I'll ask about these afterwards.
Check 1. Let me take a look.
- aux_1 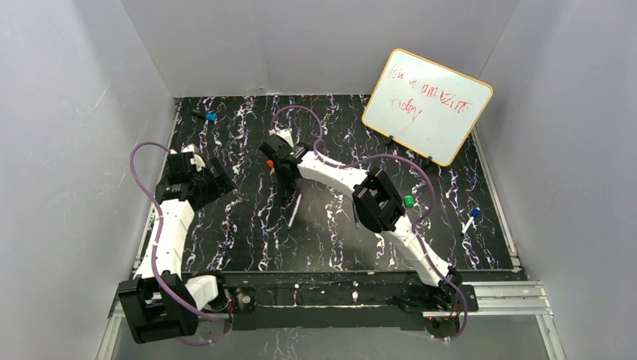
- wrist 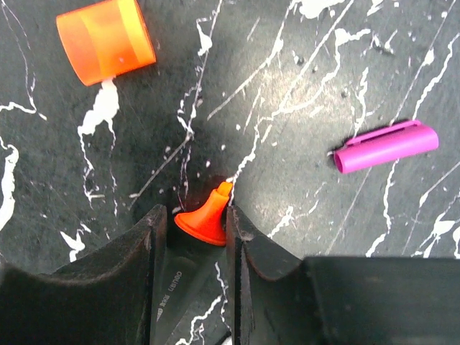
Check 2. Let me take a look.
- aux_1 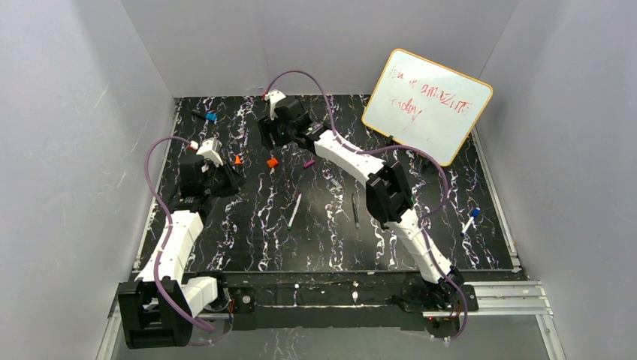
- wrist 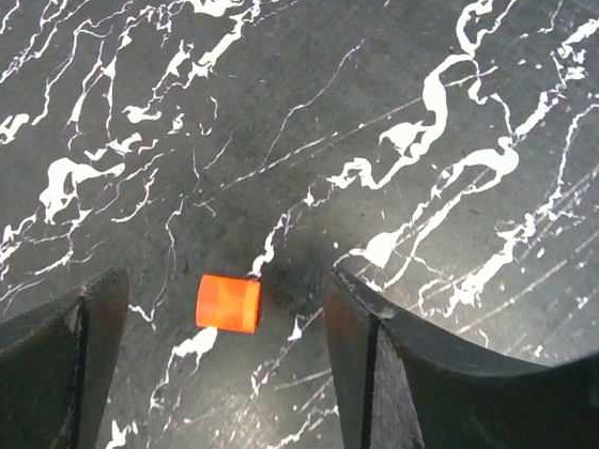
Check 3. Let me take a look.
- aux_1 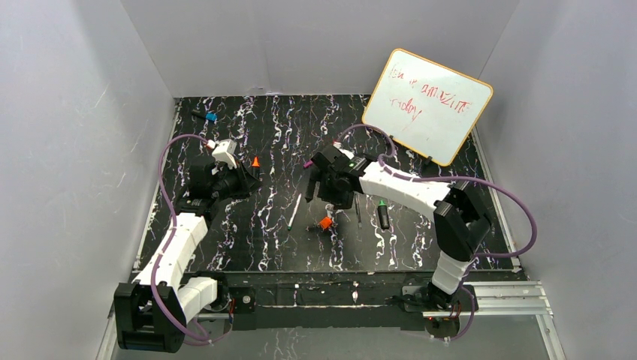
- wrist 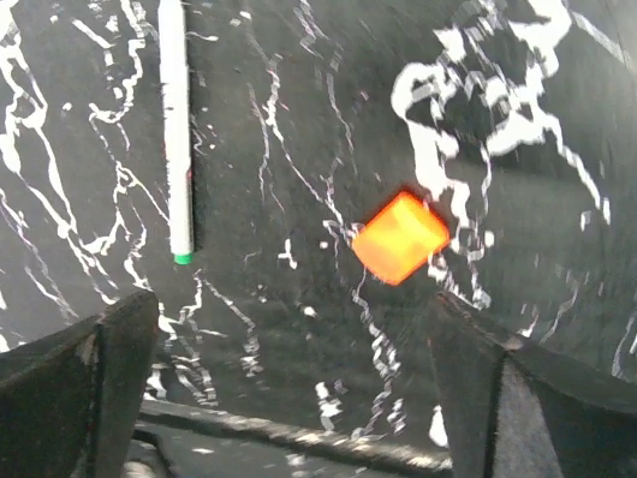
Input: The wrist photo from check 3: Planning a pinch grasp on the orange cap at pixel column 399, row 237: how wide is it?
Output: 3.8 cm.
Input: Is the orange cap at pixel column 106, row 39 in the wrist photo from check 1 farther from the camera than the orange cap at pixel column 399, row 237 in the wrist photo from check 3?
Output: No.
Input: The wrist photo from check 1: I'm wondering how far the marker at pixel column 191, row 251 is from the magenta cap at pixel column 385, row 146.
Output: 9.9 cm.
